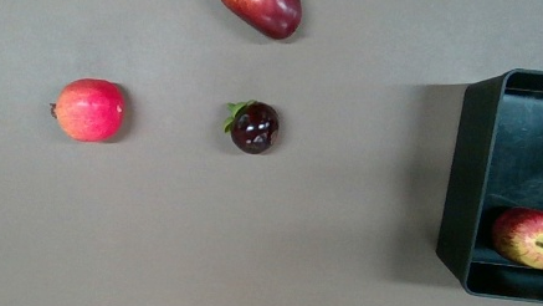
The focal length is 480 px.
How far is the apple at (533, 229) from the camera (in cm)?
54.9
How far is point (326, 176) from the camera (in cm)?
61.1
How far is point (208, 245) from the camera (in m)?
0.635
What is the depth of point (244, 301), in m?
0.645
